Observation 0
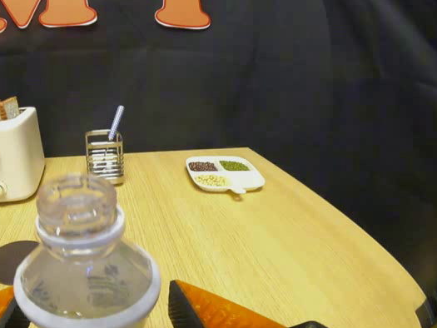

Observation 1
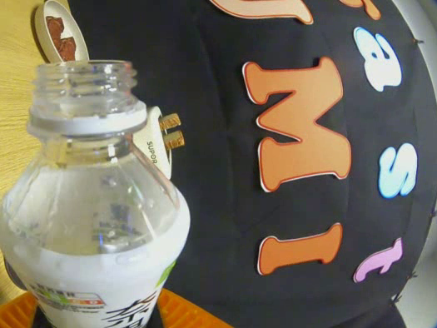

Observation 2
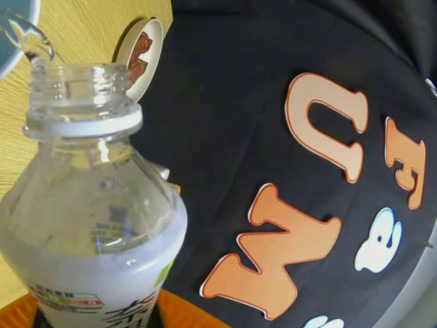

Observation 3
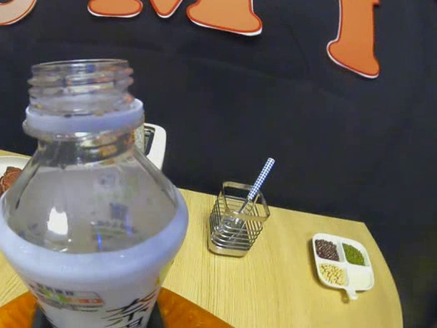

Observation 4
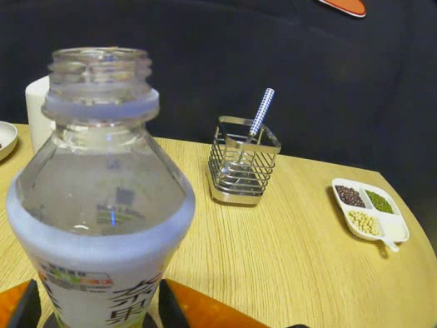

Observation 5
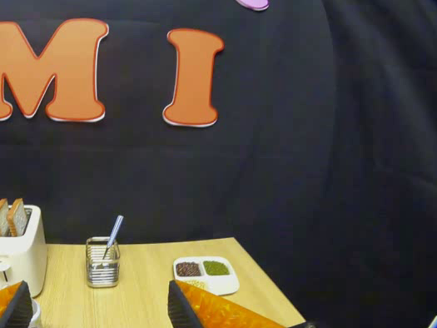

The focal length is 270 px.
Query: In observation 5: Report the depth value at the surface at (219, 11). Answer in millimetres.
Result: 691
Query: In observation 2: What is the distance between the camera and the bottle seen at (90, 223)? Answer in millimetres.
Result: 63
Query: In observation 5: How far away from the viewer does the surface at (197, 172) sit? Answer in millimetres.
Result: 752
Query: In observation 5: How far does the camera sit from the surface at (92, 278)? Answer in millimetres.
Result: 501
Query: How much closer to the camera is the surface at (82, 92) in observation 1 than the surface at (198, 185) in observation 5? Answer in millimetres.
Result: 702
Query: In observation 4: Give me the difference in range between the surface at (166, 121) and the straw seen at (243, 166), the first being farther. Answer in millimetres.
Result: 159
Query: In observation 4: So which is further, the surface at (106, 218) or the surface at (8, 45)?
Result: surface at (8, 45)
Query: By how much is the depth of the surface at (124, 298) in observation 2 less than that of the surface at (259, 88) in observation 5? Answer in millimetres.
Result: 701
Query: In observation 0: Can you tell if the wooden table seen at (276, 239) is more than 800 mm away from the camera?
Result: nope
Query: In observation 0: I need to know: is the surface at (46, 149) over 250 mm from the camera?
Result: yep
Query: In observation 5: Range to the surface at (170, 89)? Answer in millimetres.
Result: 665
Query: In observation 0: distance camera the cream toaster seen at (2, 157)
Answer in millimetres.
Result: 332
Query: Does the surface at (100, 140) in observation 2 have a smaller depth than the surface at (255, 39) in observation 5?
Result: yep
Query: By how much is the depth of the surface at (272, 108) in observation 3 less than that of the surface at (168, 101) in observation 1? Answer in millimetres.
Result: 113
